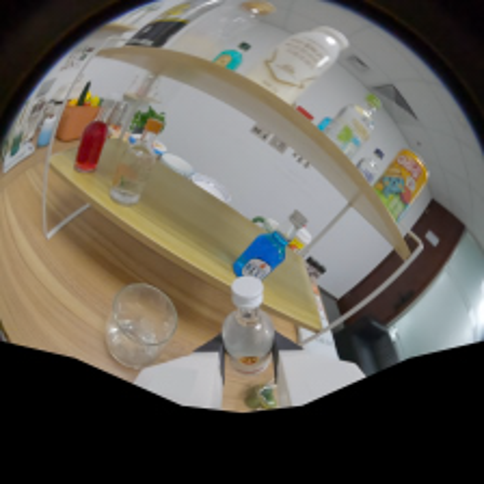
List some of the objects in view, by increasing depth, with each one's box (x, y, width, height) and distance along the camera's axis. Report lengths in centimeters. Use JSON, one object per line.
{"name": "clear bottle with green cap", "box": [324, 93, 56, 67], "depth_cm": 12.3}
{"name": "clear bottle with orange cap", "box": [110, 119, 52, 86], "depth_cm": 15.8}
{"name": "blue liquid bottle", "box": [233, 212, 74, 69], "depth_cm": 19.8}
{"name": "clear drinking glass", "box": [106, 283, 71, 86], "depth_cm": 20.2}
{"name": "white bottle", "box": [357, 149, 25, 37], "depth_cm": 22.7}
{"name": "two-tier wooden shelf", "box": [50, 48, 361, 283], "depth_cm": 23.3}

